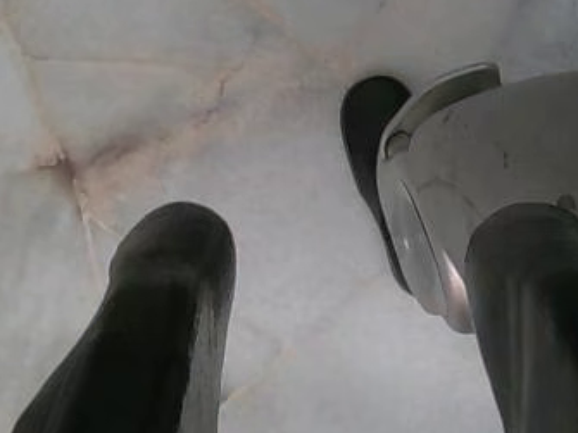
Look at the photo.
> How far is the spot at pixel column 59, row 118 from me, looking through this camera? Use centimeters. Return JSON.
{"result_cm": 58.9}
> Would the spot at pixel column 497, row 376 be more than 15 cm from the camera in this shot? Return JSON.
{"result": false}
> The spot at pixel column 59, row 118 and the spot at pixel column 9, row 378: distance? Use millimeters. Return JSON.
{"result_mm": 252}
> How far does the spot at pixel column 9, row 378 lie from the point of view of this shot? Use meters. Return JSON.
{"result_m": 0.650}
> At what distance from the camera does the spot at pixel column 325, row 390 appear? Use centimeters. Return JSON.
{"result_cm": 62.7}
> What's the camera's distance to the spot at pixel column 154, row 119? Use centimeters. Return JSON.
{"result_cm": 58.5}
